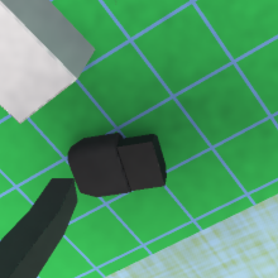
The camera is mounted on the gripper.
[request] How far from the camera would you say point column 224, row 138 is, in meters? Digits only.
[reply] 0.224
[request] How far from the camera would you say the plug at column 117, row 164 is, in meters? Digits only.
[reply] 0.222
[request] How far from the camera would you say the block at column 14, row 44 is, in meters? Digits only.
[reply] 0.185
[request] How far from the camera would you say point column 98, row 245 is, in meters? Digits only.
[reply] 0.265
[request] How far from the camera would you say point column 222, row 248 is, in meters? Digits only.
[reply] 0.255
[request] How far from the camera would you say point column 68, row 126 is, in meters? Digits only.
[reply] 0.232
